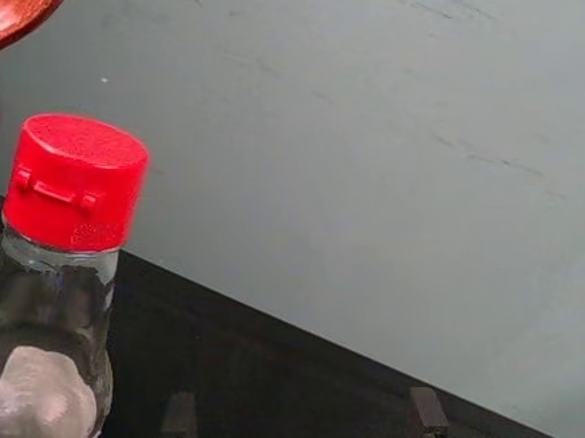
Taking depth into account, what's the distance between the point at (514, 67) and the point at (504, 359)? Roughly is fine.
about 0.38 metres
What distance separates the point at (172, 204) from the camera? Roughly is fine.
about 0.71 metres
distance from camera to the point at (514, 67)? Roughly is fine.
about 0.60 metres
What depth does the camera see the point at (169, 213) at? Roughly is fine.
about 0.71 metres
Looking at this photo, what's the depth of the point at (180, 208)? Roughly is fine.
about 0.71 metres
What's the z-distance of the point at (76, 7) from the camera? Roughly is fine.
about 0.63 metres
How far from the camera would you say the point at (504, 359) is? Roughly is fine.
about 0.72 metres
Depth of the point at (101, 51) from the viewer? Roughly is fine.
about 0.65 metres
